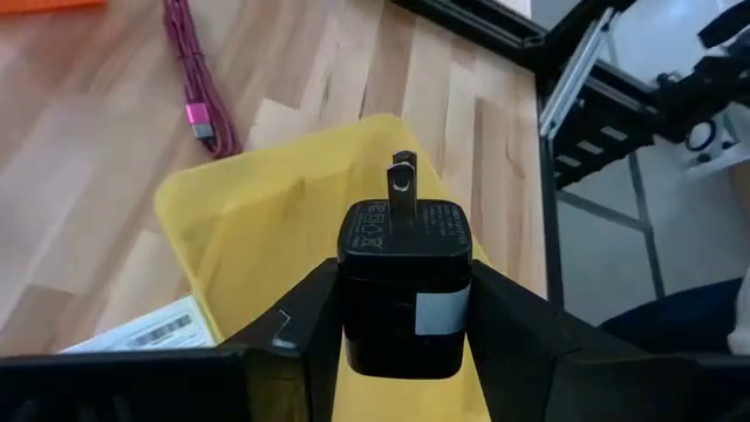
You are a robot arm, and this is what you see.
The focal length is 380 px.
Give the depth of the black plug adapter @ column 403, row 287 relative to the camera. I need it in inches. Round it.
Around 3 in.
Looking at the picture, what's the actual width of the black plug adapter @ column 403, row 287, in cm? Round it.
It's about 3 cm across.
